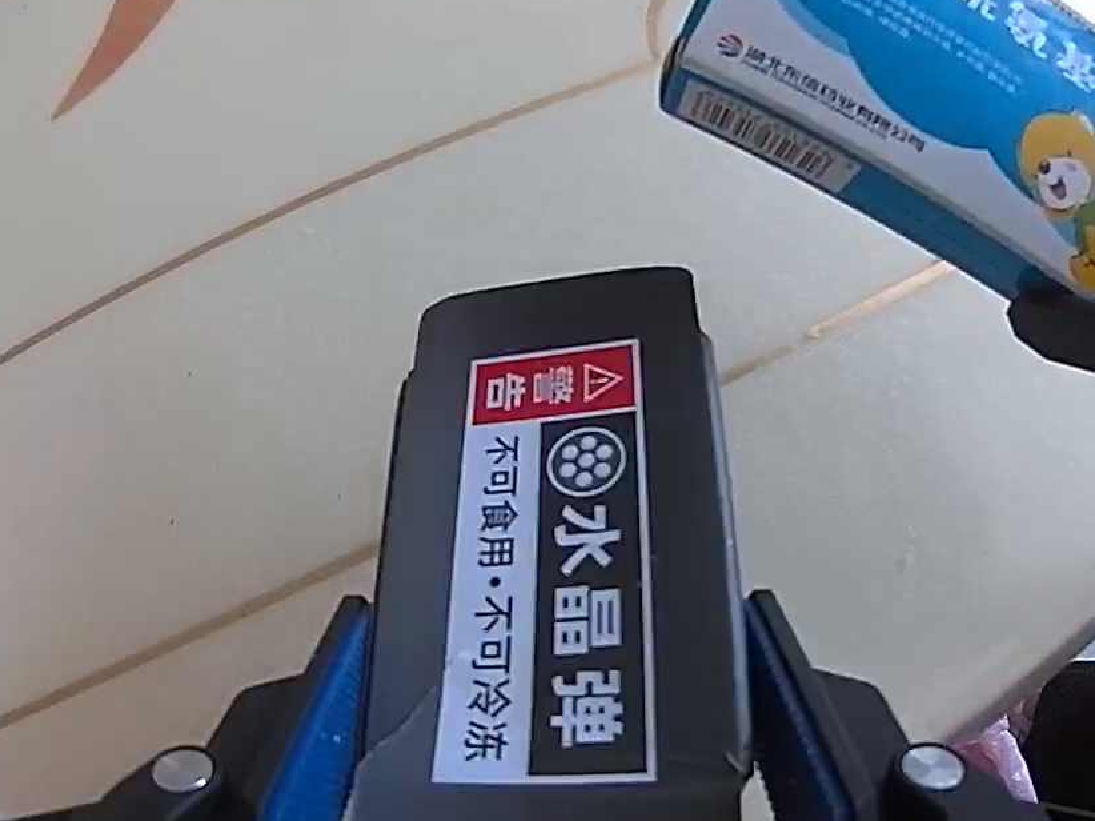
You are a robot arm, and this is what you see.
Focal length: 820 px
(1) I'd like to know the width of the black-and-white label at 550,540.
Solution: Something like 0.027 metres.
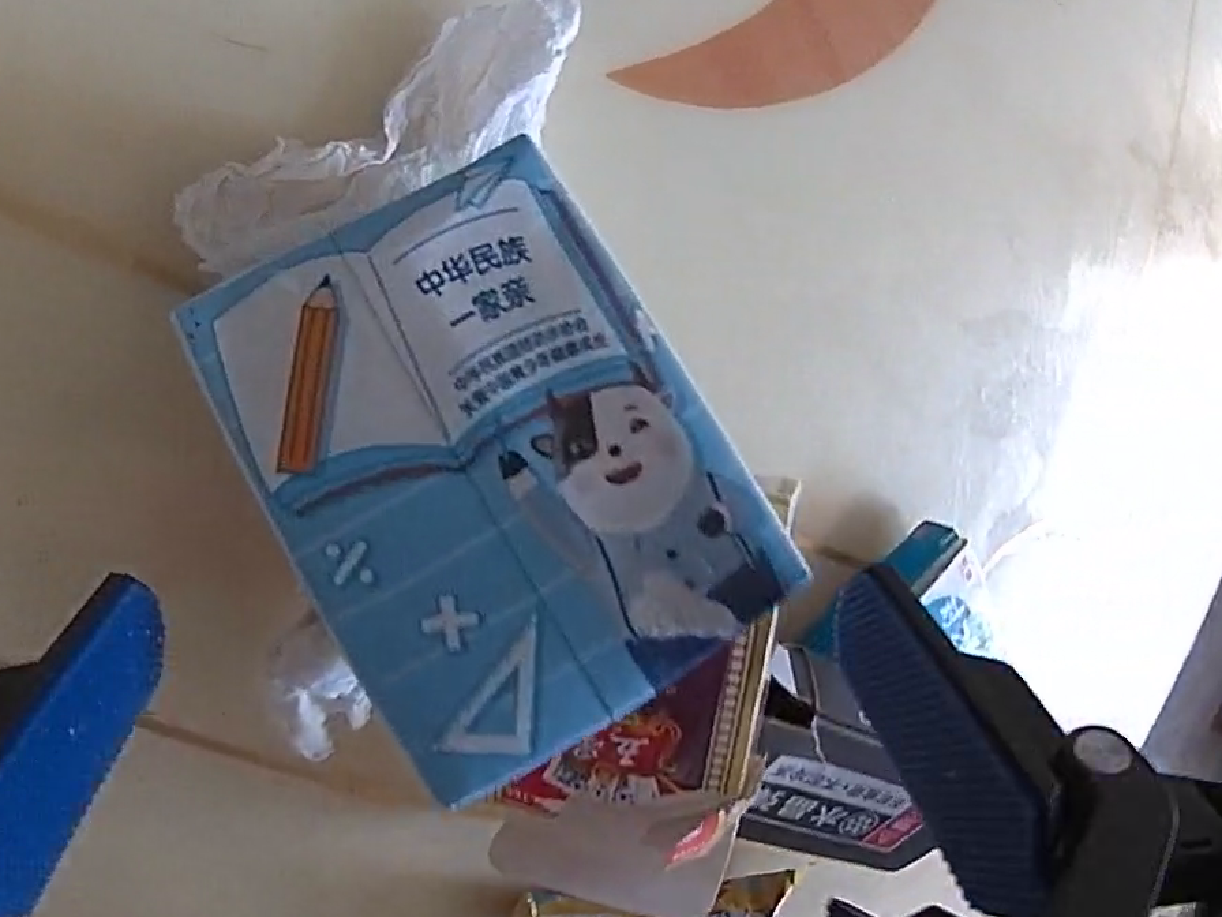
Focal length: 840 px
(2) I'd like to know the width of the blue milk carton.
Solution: Something like 0.061 metres.
